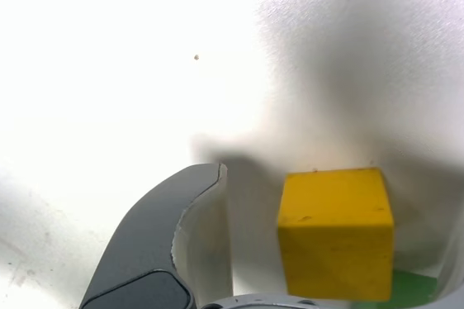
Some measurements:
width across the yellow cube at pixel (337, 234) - 4.0 cm.
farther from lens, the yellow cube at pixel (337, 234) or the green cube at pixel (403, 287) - The green cube.
